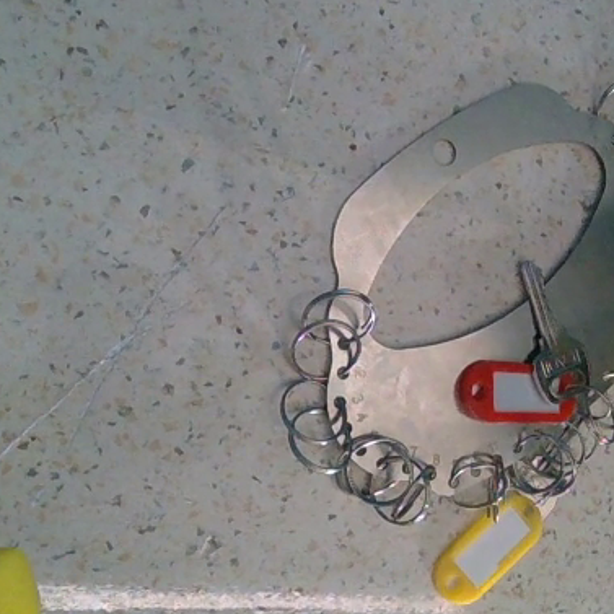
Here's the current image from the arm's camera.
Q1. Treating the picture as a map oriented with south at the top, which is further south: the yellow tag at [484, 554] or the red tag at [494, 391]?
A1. The red tag.

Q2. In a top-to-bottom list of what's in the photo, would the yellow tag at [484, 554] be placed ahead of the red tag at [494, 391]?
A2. No.

